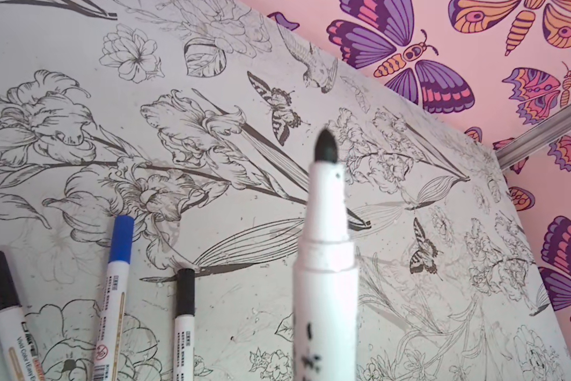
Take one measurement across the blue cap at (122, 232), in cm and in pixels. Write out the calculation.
True span ≈ 3.2 cm
Edge pixels: (119, 261), (124, 215)
Apparent span = sqrt((124 - 119)^2 + (261 - 215)^2) = 46 px
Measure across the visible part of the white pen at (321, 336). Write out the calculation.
True span ≈ 1.2 cm
Edge pixels: (293, 336), (357, 336)
Apparent span = 357 - 293 = 64 px
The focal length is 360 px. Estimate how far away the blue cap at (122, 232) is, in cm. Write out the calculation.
Distance = focal length * true span / apparent span = 360 * 3.2 / 46 = 25.0 cm
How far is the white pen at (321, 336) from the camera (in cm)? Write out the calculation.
Distance = focal length * true span / apparent span = 360 * 1.2 / 64 = 6.8 cm
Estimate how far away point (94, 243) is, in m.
0.261
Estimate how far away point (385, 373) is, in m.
0.372
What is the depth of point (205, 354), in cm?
27.6
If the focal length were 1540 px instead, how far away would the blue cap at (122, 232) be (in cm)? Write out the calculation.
Distance = focal length * true span / apparent span = 1540 * 3.2 / 46 = 107.1 cm
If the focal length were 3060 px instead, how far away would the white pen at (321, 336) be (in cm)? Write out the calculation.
Distance = focal length * true span / apparent span = 3060 * 1.2 / 64 = 57.4 cm
